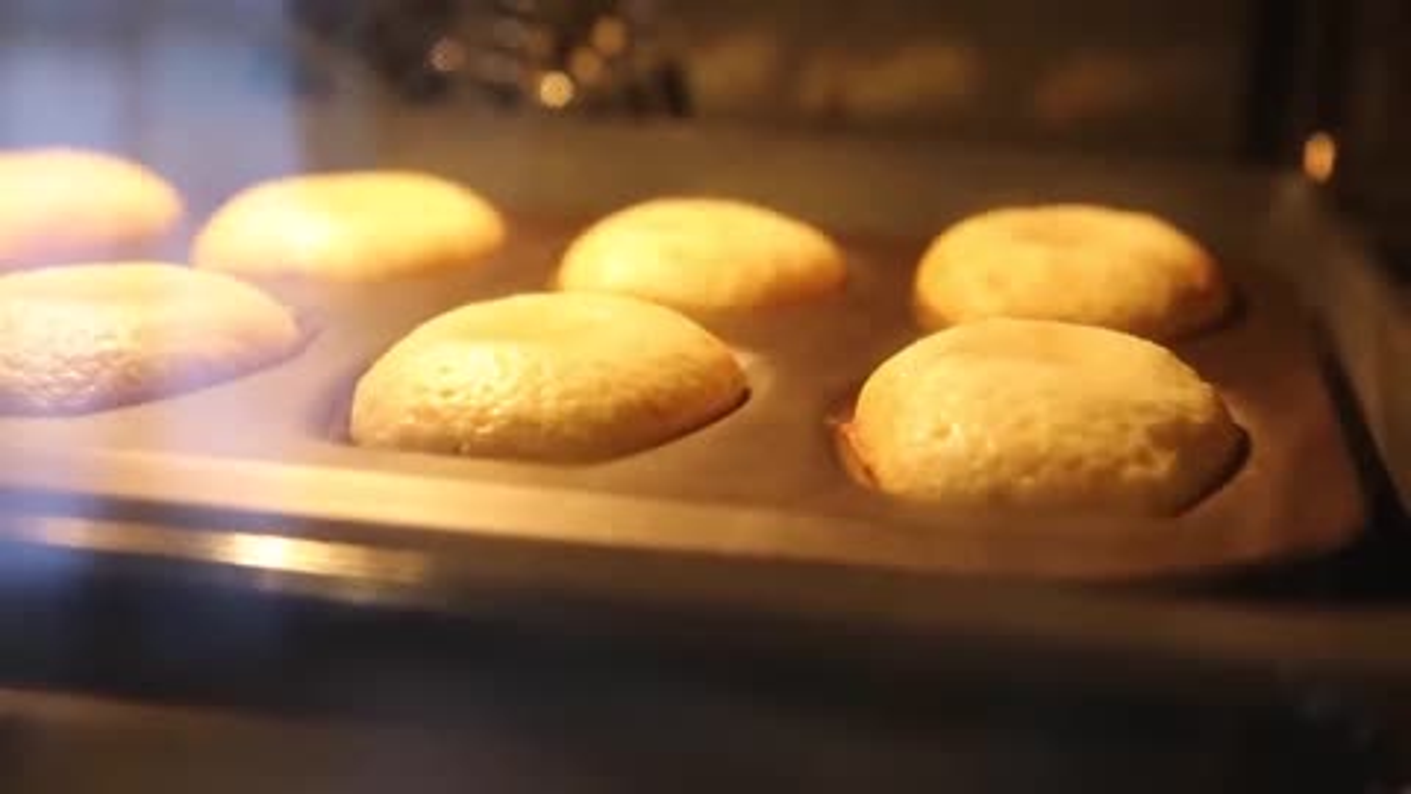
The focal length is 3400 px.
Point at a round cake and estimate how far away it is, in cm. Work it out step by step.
Location: (548, 380)
Opposite edges: (354, 395), (739, 366)
Apparent size = √((739 - 354)² + (395 - 366)²) = 386 px
True size ≈ 7.0 cm
Distance = focal length × true size / apparent size = 3400 × 7.0 / 386 = 61.7 cm
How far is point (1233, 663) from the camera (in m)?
0.501
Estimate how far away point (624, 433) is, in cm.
61.3
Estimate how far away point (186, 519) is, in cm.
54.2
